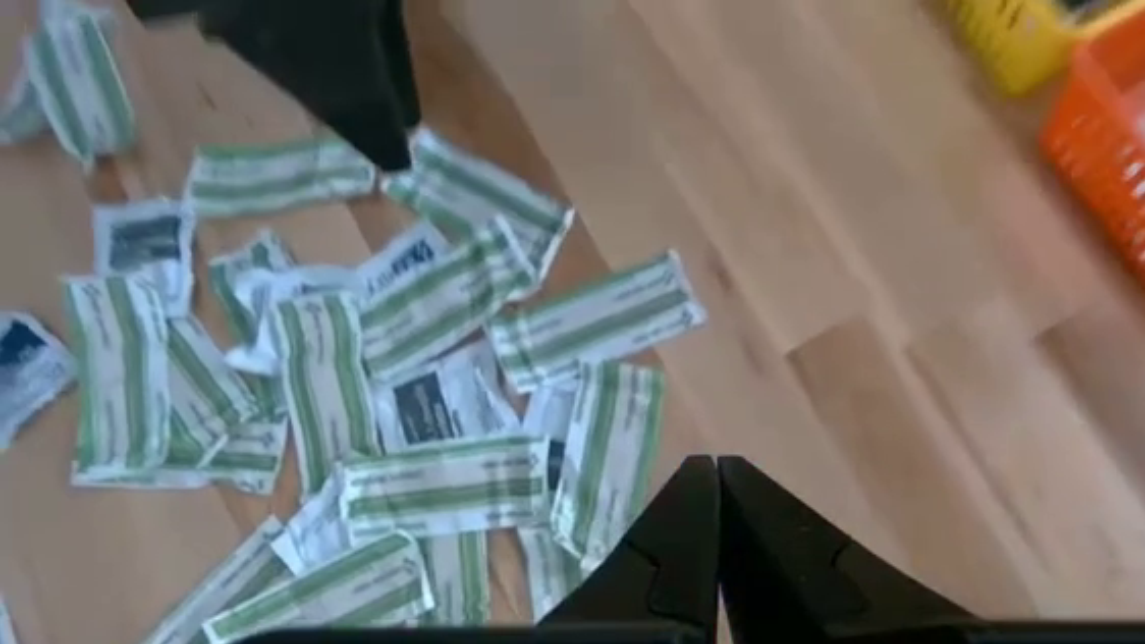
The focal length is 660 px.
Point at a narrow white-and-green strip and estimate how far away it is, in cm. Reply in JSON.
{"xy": [614, 439], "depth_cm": 26.5}
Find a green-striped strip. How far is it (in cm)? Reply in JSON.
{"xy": [473, 496], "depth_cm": 26.2}
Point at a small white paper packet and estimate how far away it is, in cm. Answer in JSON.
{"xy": [143, 227], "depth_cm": 29.4}
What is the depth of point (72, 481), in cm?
27.1
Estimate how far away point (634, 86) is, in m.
0.301
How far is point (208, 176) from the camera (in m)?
0.299
